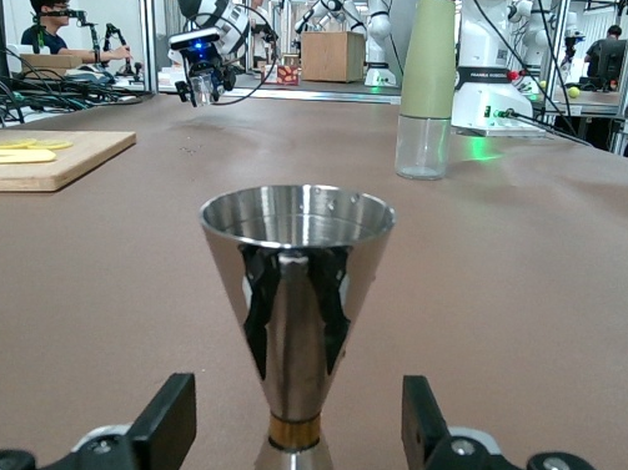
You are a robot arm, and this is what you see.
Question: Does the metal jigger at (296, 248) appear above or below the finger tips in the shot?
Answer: above

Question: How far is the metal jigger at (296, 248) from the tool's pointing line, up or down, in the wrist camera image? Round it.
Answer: up: 6 centimetres

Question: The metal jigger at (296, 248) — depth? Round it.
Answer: 10 centimetres

